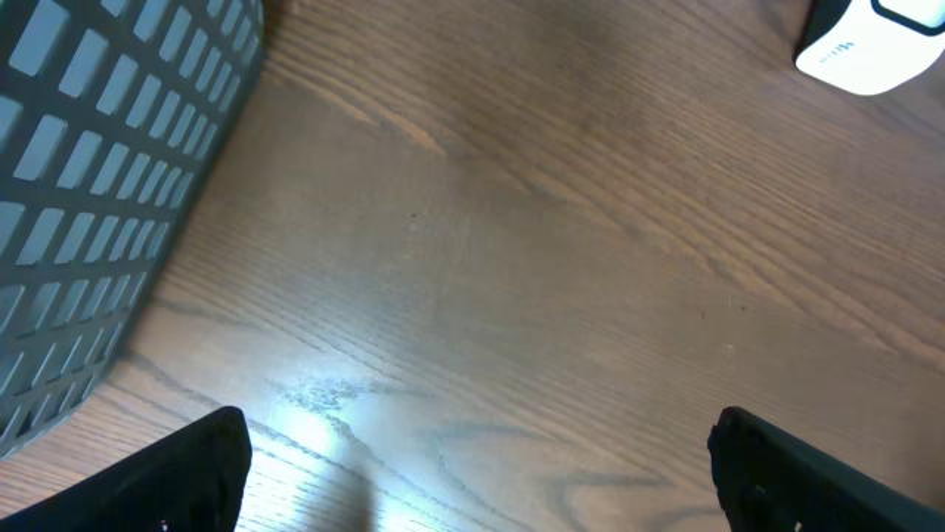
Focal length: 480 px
Does the robot need to move its hand up or down, as its camera sees things, to point at the grey slatted basket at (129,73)?
Answer: up
If I wanted my jaws lined up with the grey slatted basket, how far would I slide sideways?
Answer: 15.5 centimetres to the left
If the hand keeps moving straight where it points, how far until the fingertips are level with the grey slatted basket?
Answer: about 15.9 centimetres
